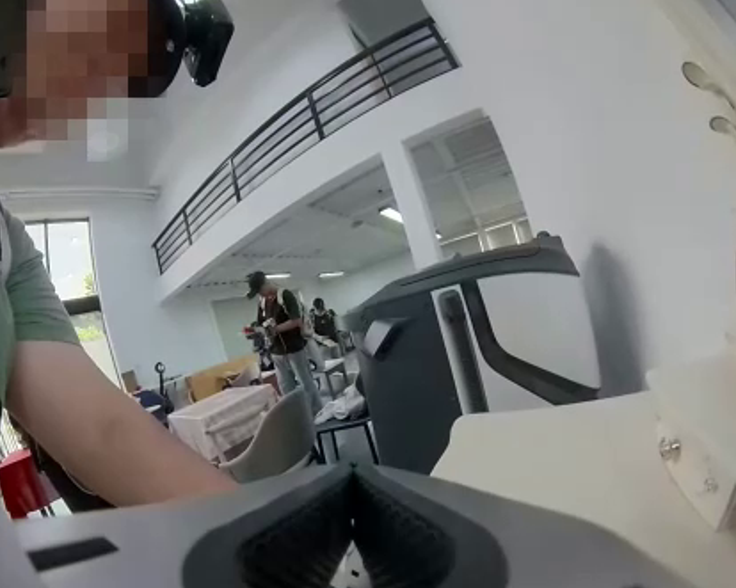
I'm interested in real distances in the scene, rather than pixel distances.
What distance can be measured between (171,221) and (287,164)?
3.016 meters

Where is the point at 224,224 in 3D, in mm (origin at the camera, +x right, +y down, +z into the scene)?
(-2033, -1047, 3577)

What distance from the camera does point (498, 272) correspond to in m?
0.587

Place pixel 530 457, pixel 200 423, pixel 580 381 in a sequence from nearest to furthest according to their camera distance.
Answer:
pixel 530 457 → pixel 580 381 → pixel 200 423

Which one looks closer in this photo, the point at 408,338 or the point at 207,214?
the point at 408,338

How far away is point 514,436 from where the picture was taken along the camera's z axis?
0.370 meters

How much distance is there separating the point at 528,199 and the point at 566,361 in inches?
60.44

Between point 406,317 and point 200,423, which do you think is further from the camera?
point 200,423

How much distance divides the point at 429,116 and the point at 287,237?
2.903 meters

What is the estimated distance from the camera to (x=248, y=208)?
332.0cm

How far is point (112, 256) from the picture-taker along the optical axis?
12.883ft

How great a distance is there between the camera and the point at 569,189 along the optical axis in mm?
796

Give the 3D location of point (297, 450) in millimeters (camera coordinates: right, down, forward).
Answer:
(-275, 609, 915)

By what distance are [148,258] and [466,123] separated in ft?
19.138

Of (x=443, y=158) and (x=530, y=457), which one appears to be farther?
(x=443, y=158)

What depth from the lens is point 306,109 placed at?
2932 millimetres

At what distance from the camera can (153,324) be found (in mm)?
4378

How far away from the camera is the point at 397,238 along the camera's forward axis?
18.180ft

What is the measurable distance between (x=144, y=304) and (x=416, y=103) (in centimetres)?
552.6

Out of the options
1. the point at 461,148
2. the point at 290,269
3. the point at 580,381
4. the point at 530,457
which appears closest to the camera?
the point at 530,457

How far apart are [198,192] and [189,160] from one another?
718mm

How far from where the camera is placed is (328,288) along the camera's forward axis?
592.2cm

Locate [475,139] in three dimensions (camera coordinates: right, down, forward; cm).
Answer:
(113.8, -166.9, 264.7)
